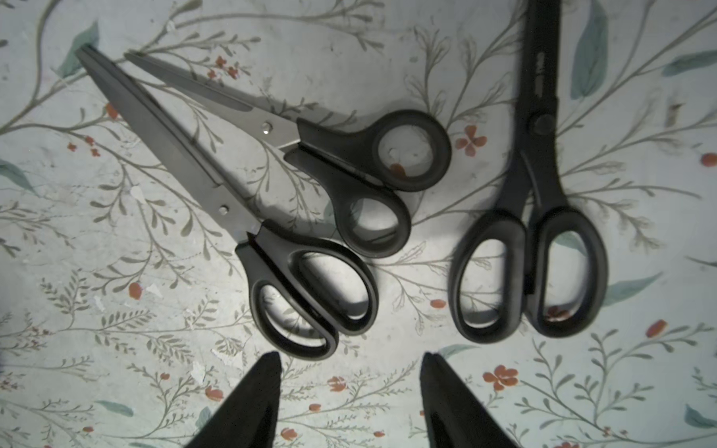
**What's the distance from my viewpoint to pixel x=244, y=27 (meters)?**
About 0.105 metres.

**Depth reading at pixel x=453, y=336 (meters)?**
About 0.158 metres.

**Is pixel x=593, y=216 or pixel x=113, y=351 the nearer one?**
Pixel x=593, y=216.

**So how far away from us is pixel x=49, y=240 in this picture (meters)?**
About 0.142 metres.

**From where this photo was taken, how far away is pixel x=155, y=18 (meters)?**
About 0.104 metres.

